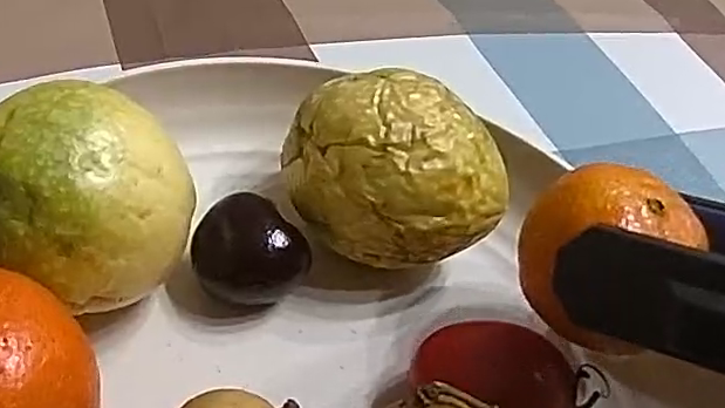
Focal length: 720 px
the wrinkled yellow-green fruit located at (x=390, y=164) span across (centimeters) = 4.6
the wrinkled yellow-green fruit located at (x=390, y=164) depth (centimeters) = 14.7
